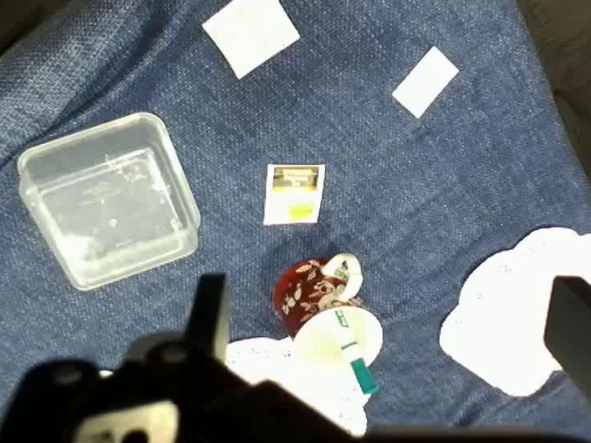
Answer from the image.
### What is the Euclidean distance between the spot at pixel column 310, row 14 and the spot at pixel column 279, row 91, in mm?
71 mm.

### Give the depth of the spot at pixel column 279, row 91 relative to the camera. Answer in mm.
541 mm.

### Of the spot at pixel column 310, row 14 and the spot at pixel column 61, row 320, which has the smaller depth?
The spot at pixel column 310, row 14.

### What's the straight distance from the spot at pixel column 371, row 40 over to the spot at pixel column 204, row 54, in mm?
151 mm.

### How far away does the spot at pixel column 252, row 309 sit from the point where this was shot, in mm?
650 mm.

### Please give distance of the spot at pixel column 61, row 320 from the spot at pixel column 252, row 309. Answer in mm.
200 mm.

